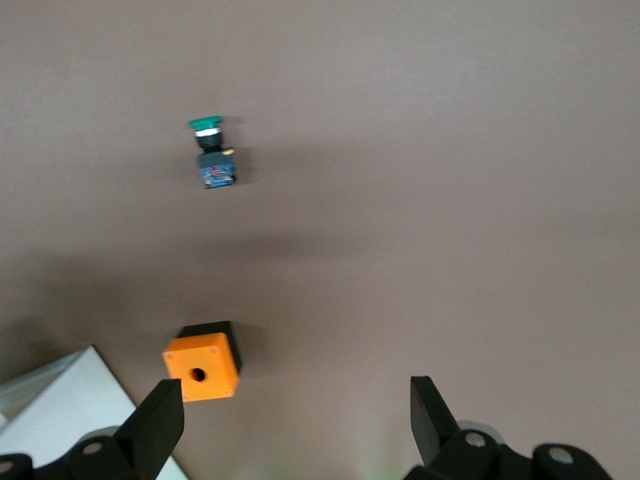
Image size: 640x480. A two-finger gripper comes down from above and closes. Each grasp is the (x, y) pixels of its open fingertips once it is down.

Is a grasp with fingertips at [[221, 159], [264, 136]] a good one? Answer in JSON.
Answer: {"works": false, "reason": "finger_hits_object"}

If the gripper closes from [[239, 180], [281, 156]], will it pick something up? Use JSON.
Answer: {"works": false, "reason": "finger_hits_object"}

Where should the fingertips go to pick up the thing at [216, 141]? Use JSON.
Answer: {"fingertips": [[194, 155], [242, 147]]}

